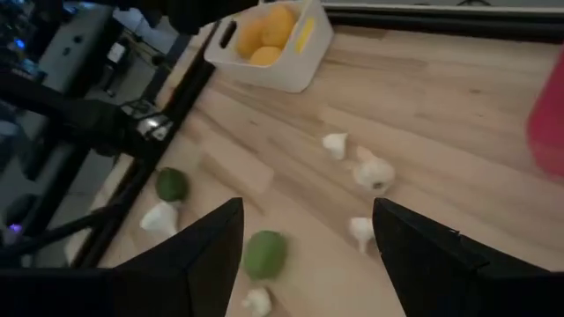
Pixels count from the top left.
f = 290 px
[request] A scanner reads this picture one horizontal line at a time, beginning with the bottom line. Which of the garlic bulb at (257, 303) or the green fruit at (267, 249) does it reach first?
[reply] The garlic bulb.
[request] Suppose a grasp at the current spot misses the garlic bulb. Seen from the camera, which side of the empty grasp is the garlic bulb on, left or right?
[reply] Left.
